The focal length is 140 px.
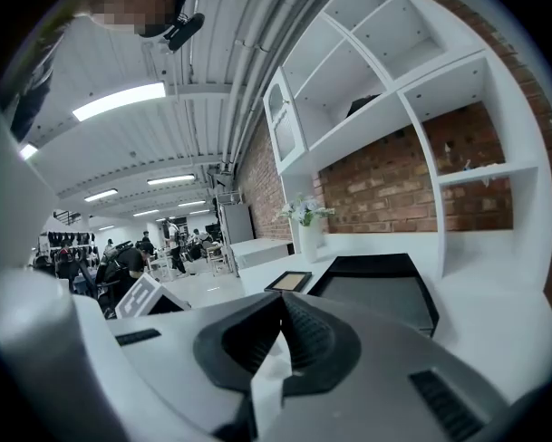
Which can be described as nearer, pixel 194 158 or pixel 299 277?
pixel 299 277

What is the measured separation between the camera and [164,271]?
9.977ft

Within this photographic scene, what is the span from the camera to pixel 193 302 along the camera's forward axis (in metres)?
1.732

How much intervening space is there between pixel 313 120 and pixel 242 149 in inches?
90.90

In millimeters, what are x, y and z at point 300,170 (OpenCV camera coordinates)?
(144, -300, 780)

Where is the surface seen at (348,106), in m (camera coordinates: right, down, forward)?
(0.357, -0.580, 0.520)

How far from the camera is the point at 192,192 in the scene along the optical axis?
3.853 metres

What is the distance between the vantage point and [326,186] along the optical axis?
2.824ft

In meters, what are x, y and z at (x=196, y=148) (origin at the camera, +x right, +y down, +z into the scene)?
(-1.671, -1.511, 2.469)

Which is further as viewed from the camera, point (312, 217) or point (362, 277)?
point (312, 217)

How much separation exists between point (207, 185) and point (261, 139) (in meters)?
2.871

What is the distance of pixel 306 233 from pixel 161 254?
3.726 metres

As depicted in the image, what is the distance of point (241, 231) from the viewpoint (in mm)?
2630

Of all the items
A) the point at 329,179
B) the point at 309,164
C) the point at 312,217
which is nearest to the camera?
the point at 312,217

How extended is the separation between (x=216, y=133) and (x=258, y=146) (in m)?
1.088

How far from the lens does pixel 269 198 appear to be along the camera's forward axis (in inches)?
70.53

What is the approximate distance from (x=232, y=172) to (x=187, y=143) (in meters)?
1.257

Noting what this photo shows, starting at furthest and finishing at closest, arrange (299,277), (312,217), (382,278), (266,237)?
1. (266,237)
2. (312,217)
3. (299,277)
4. (382,278)

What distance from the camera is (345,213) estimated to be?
75.7cm

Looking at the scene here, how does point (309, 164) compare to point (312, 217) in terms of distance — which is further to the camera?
point (309, 164)

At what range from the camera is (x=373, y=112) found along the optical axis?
0.296 meters

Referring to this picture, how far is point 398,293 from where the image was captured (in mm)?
166

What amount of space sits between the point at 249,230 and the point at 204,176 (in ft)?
7.774
